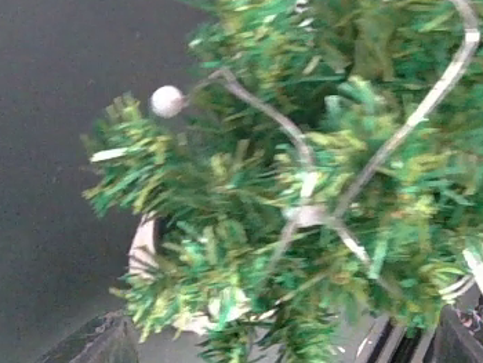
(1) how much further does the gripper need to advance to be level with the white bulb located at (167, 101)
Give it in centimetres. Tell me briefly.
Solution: About 18.8 cm.
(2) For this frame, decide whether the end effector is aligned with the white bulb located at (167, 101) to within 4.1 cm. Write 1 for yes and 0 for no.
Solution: 0
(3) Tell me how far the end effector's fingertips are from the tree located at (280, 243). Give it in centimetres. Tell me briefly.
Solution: 7.9 cm, roughly.
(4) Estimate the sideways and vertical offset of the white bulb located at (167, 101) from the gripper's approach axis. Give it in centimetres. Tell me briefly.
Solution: It's 6.4 cm left and 2.4 cm down.
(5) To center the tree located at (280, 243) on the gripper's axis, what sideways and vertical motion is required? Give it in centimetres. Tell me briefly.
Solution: You'd move 0.4 cm left and 3.0 cm down.
